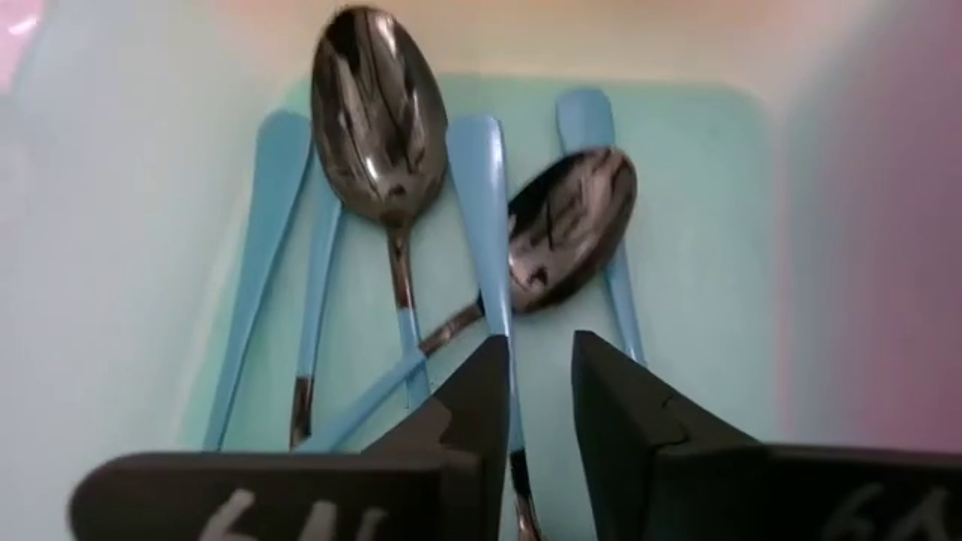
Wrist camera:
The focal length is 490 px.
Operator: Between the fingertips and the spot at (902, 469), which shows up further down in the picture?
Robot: the spot at (902, 469)
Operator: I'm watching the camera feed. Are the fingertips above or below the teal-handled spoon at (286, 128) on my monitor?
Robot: below
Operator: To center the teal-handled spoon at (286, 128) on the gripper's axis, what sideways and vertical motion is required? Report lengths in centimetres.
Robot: left 8.0 centimetres, up 4.4 centimetres
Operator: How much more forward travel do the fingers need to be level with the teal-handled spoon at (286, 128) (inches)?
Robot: 3.1 inches
